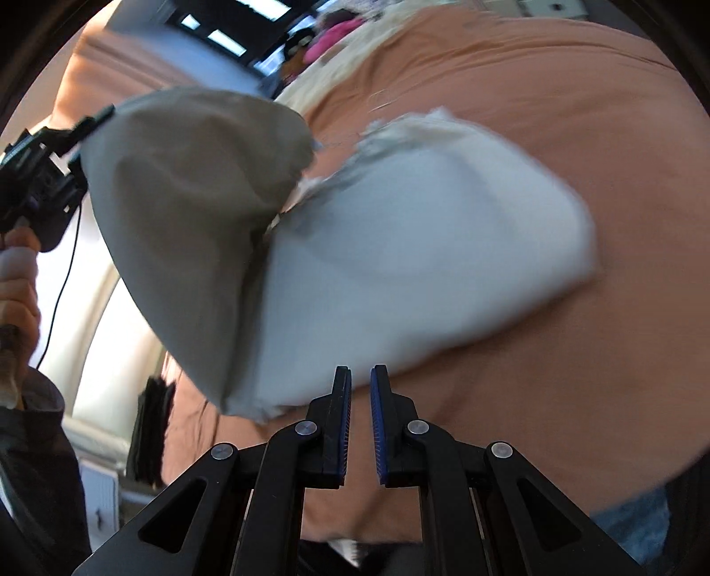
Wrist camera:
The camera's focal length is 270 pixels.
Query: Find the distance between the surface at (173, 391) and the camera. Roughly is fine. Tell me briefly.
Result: About 63 centimeters.
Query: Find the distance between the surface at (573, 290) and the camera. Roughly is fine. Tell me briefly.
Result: About 11 centimeters.
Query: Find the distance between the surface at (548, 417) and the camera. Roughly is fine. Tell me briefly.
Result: About 10 centimeters.
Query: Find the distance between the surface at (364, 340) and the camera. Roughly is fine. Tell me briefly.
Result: About 18 centimeters.
